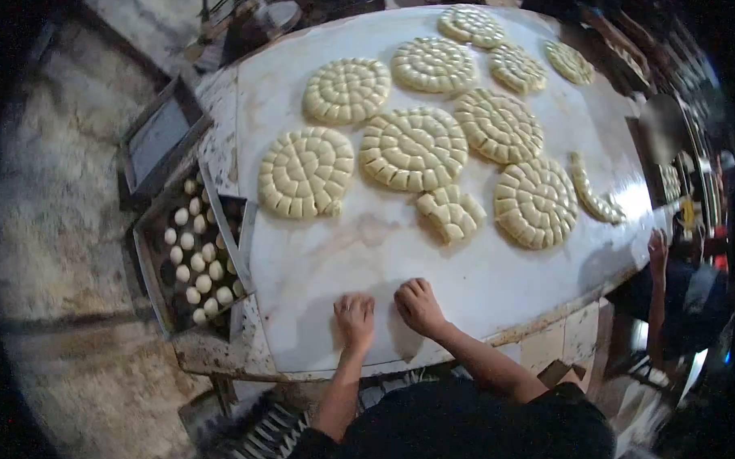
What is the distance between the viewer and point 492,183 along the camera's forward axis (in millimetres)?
571

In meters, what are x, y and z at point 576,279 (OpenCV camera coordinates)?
(0.618, 0.148, 0.530)

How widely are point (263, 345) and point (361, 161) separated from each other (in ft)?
1.924

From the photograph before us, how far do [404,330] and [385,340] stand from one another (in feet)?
0.174

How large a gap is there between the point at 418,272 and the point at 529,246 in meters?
0.307

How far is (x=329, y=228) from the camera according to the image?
24.13 inches

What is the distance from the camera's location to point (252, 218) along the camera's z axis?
64.3cm

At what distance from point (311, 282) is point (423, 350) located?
33.7 centimetres

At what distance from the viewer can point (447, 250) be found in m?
0.578

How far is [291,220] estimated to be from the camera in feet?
2.047

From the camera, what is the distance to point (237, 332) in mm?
607

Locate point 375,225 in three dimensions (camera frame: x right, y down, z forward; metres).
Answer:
(0.019, -0.010, 0.613)

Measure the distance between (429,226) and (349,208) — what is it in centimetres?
20.0

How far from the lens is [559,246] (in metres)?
0.529

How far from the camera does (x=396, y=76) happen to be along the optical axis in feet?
2.044

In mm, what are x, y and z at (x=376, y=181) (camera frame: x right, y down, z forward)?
(23, -119, 608)

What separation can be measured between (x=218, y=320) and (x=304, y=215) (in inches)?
16.55

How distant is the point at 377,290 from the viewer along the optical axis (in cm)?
59.2
